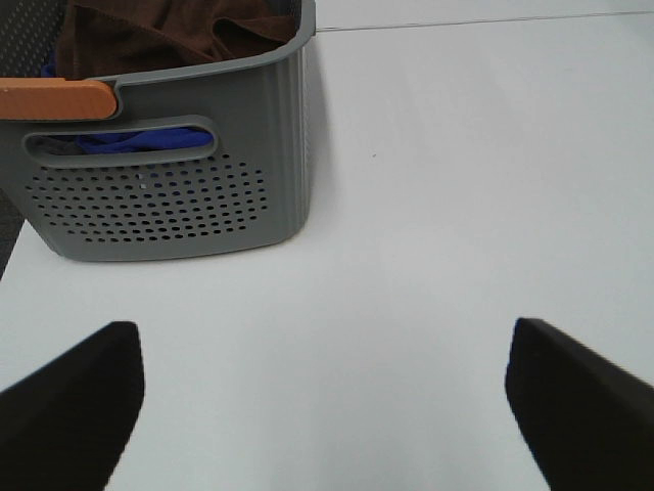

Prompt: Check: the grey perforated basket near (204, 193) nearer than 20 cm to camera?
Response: no

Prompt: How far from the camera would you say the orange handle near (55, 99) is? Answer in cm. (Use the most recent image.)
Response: 28.8 cm

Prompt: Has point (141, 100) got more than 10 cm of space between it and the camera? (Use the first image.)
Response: yes

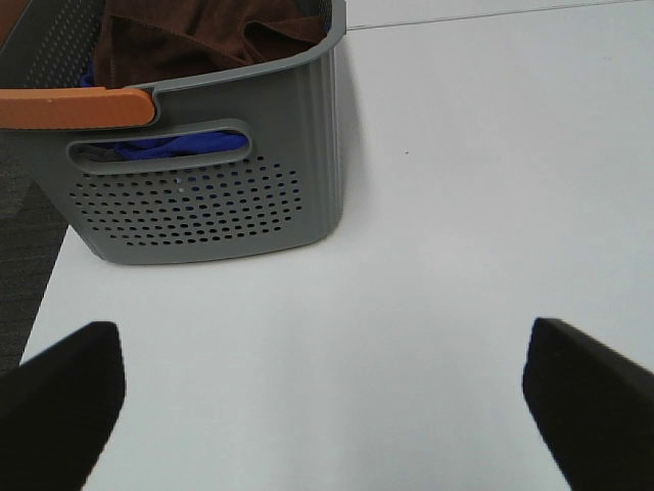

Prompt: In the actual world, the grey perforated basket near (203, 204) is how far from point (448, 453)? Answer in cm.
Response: 24.3 cm

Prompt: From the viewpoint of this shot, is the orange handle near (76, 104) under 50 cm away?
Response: yes

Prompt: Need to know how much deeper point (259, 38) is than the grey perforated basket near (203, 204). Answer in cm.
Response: 9.6 cm

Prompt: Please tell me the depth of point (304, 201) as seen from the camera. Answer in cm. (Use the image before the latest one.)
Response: 43.5 cm

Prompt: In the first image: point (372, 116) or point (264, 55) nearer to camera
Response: point (264, 55)

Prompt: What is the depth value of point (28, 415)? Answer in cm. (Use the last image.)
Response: 8.4 cm

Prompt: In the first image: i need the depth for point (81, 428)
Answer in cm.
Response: 9.3 cm

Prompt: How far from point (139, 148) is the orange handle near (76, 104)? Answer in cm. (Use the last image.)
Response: 5.7 cm

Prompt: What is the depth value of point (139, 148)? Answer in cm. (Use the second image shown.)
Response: 34.7 cm

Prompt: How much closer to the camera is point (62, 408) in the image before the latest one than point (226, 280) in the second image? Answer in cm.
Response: 35.0 cm

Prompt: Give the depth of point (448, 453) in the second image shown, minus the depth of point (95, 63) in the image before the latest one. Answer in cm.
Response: -12.0 cm

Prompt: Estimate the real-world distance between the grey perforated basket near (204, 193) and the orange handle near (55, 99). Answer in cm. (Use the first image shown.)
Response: 11.7 cm

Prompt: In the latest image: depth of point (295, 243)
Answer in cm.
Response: 44.1 cm

